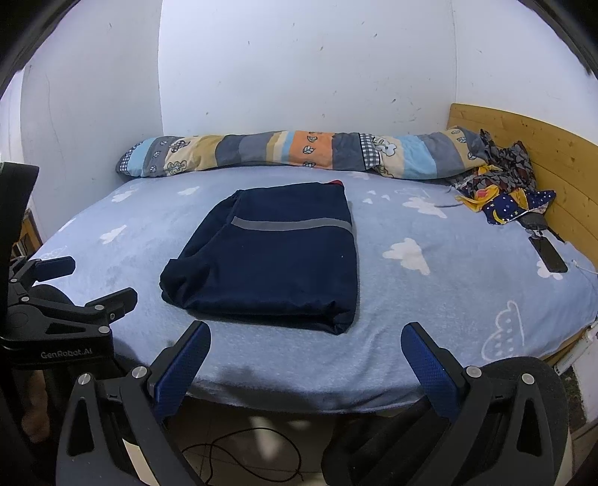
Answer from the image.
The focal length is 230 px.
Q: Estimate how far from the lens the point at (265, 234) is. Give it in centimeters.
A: 36 cm or so.
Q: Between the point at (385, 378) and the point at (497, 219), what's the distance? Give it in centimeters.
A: It's about 62 cm.
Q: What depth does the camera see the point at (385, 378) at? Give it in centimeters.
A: I'd say 24 cm.
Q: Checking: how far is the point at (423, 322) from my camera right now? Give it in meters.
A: Maybe 0.27 m.
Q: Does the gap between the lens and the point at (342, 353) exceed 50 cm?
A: no
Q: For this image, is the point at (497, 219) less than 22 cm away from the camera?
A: no
